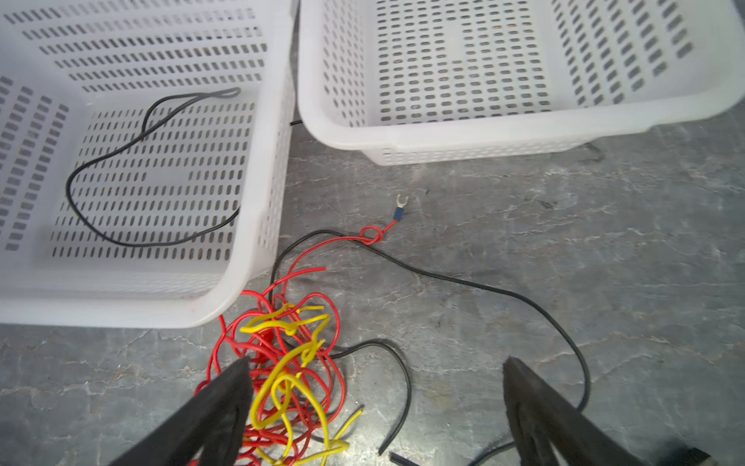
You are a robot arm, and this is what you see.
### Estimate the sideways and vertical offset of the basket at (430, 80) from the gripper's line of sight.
The horizontal and vertical correction to target the basket at (430, 80) is 6 cm right and 9 cm up.

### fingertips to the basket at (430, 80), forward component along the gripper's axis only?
The approach-axis offset between the TCP and the basket at (430, 80) is 25 cm.

